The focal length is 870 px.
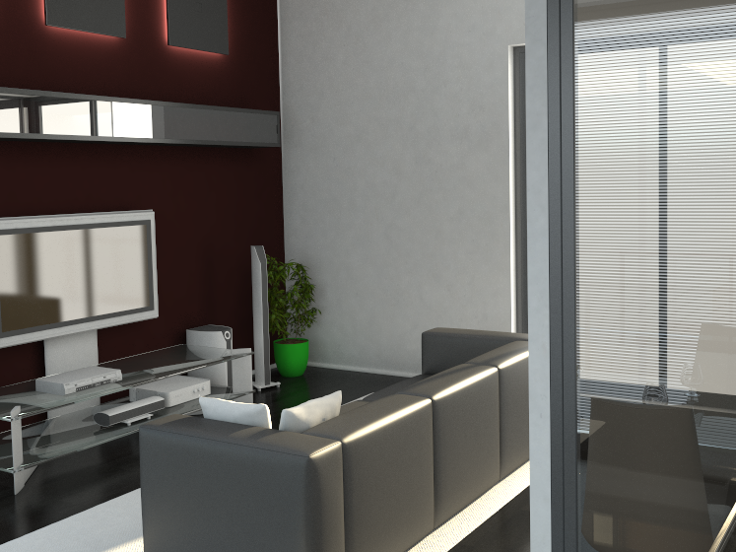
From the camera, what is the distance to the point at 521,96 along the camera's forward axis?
679 centimetres

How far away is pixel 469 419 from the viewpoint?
443cm

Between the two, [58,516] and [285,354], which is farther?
[285,354]

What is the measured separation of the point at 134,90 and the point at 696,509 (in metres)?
5.58

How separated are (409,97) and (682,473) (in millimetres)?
5727

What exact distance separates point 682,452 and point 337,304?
20.0 feet

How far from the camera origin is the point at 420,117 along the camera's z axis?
718 cm

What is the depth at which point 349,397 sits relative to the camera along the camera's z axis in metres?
6.83

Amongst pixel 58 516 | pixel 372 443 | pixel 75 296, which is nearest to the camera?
pixel 372 443

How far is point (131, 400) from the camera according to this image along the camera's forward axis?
6.29m

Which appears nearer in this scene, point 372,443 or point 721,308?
point 721,308

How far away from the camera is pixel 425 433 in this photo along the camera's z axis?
4.04 meters

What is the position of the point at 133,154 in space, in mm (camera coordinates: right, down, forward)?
(-1744, -906, 6507)

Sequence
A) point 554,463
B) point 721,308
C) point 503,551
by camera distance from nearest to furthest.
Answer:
point 721,308, point 554,463, point 503,551

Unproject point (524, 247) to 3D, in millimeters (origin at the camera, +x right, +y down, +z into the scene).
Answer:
(1245, -224, 6912)

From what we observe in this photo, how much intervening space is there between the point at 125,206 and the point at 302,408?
334cm

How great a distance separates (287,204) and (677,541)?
21.1 feet

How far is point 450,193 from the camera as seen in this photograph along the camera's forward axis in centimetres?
710

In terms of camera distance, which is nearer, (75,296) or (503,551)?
(503,551)

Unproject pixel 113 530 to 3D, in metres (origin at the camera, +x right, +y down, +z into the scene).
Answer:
(-1.23, 1.23, 4.33)

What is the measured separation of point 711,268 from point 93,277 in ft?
16.3

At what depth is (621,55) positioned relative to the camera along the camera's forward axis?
5.88 ft

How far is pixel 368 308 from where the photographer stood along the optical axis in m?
7.65
